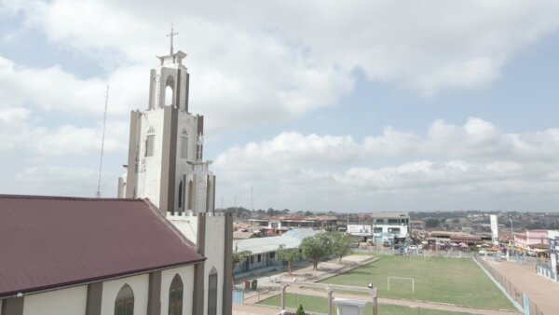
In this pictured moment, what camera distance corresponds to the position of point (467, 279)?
4762 centimetres

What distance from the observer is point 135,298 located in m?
17.5

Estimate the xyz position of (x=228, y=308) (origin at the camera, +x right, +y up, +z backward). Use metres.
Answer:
(-2.97, -8.87, -23.64)

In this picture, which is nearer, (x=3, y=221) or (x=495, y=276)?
(x=3, y=221)

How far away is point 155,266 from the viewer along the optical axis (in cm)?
1817

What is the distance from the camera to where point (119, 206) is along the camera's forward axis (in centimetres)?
2092

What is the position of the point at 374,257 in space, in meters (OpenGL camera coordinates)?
(16.00, -16.78, -67.62)

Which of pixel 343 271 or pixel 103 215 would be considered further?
pixel 343 271

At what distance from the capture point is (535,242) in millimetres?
76875

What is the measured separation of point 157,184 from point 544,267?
51.1m

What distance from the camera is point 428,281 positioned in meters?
45.3

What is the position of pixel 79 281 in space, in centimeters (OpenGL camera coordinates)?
(-732, -456, -1478)

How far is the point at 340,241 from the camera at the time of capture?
5491 cm

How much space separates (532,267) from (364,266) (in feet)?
78.9

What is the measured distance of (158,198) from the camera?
2366 cm

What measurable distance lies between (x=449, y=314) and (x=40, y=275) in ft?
89.6

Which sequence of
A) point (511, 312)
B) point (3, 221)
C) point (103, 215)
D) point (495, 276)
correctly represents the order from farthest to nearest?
1. point (495, 276)
2. point (511, 312)
3. point (103, 215)
4. point (3, 221)

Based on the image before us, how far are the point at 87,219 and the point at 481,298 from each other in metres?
33.8

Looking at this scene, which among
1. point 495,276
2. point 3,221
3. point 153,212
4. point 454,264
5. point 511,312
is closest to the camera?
point 3,221

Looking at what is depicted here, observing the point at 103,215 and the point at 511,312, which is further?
the point at 511,312

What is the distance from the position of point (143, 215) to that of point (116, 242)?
395 cm

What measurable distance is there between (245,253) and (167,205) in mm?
21363

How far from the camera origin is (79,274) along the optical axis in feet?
49.3
